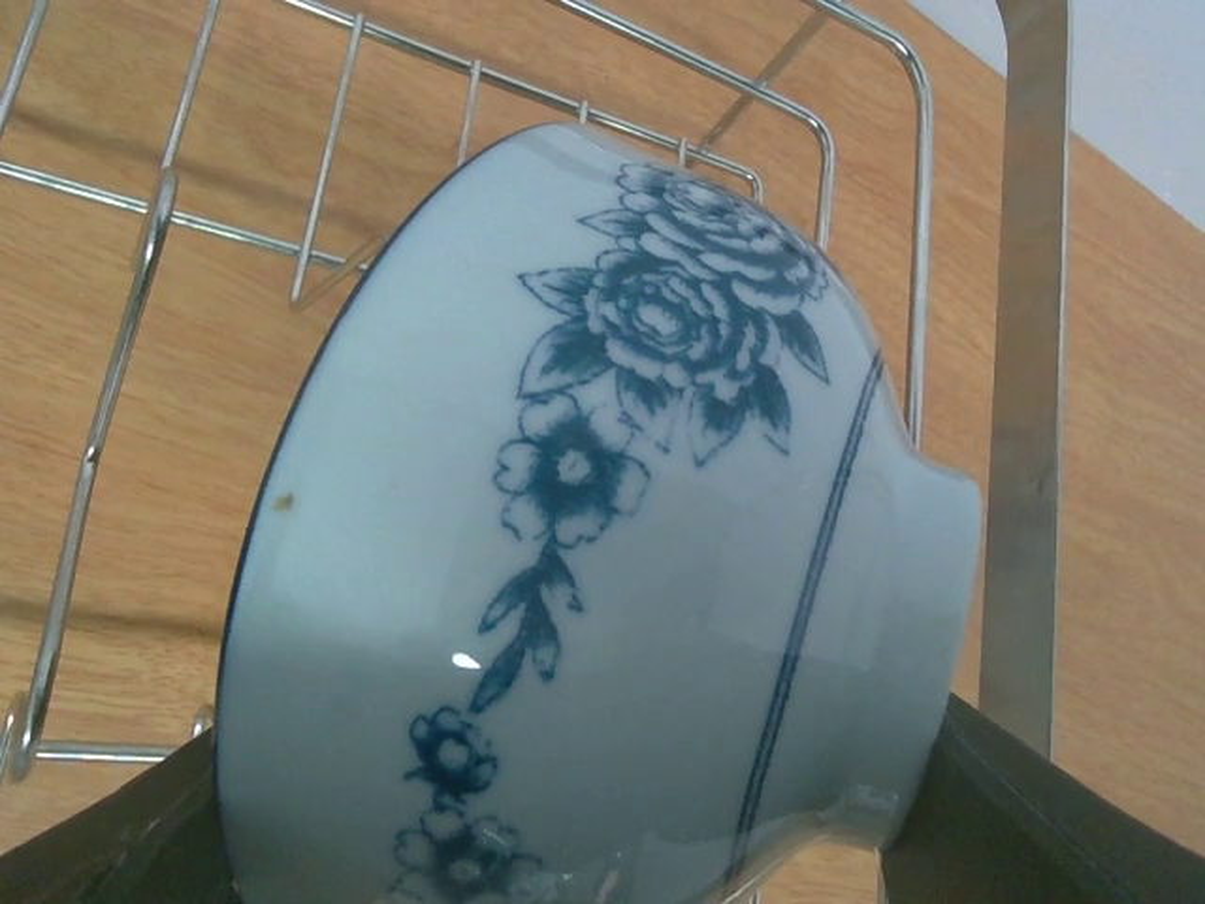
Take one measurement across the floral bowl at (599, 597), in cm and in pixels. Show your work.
True size ≈ 7.5 cm
Opposite edges: (255, 514), (980, 514)
Size in pixels = 980 − 255 = 725 px
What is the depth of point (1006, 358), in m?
0.139
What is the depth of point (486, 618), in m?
0.064
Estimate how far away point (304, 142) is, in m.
0.195
